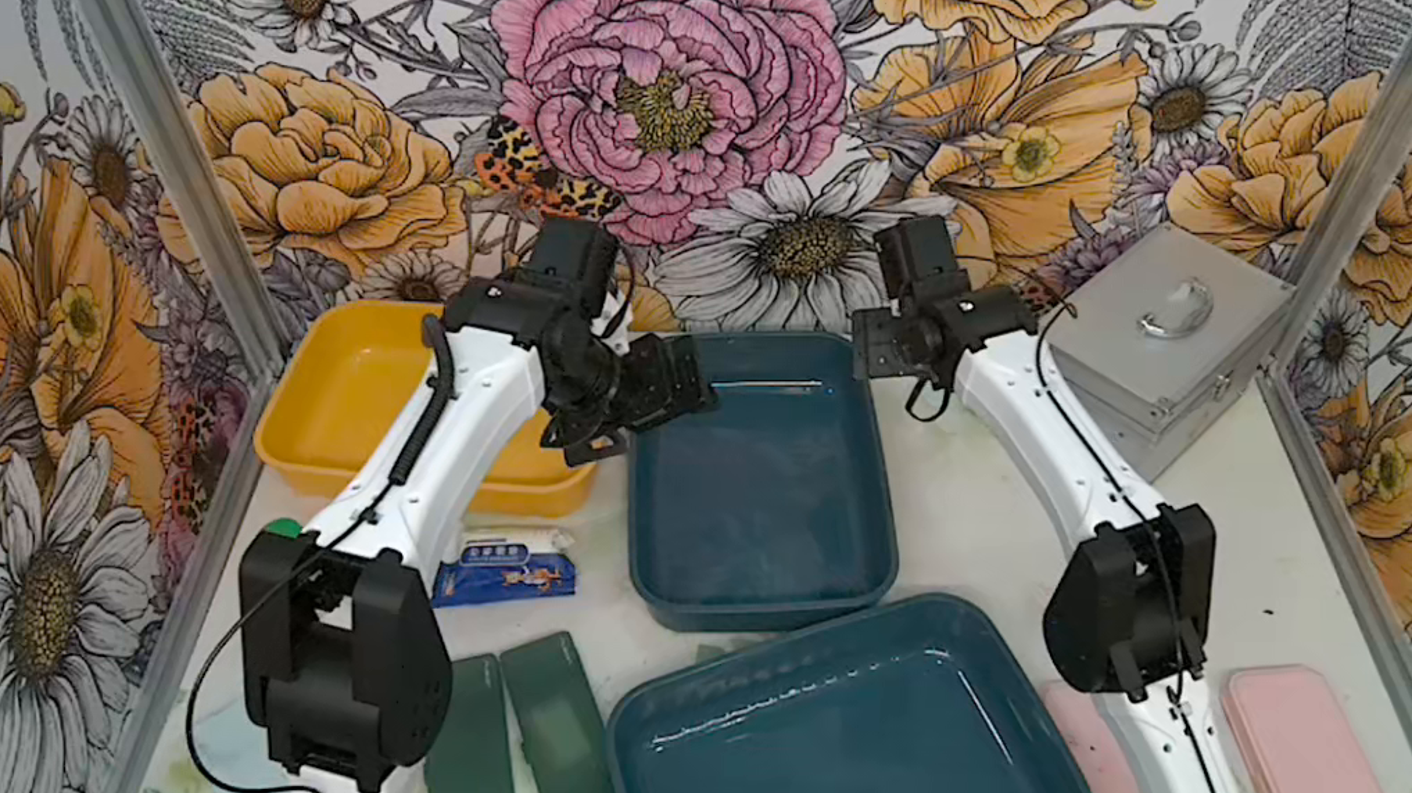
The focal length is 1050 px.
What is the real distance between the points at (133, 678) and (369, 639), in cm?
62.4
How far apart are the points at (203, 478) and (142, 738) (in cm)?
28.4
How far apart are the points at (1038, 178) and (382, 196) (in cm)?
69.5
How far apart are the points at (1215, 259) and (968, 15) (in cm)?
38.1
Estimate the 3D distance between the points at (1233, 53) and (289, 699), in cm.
98.0
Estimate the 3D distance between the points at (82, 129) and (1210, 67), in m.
1.037
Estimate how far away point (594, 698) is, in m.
0.935
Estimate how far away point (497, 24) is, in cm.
97.4
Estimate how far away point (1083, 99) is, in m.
1.034
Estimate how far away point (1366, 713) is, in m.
0.959
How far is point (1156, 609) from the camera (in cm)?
71.0
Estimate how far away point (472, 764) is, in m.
0.905
